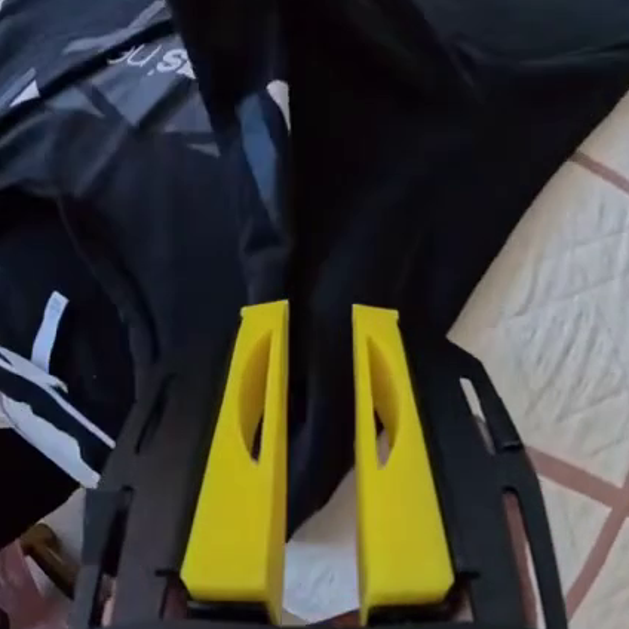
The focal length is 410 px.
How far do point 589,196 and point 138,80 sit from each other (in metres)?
0.301

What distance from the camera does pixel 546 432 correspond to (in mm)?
183

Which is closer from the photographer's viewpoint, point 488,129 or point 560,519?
point 560,519

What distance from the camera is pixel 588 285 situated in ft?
0.661

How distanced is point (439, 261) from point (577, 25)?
263 mm

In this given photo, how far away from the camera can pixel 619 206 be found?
0.216 metres

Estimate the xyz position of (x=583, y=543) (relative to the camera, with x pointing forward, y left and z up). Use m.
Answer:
(0.165, -0.140, -0.115)

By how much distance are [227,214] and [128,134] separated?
96 millimetres

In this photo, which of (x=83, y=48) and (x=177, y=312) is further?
(x=83, y=48)

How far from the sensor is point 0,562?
450 millimetres

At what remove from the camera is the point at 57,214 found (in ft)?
0.731

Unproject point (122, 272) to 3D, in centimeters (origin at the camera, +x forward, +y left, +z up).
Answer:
(21.2, 10.4, 2.5)

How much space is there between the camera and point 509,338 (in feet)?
0.644

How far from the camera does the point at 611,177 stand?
0.222m

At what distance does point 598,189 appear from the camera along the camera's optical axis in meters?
0.219

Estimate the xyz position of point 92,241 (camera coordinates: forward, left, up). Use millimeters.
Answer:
(215, 125, 44)

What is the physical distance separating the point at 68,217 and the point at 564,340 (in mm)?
278

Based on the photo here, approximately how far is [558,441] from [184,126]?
0.274m

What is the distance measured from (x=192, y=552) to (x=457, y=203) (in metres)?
0.202

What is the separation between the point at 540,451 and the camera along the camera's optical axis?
180 millimetres
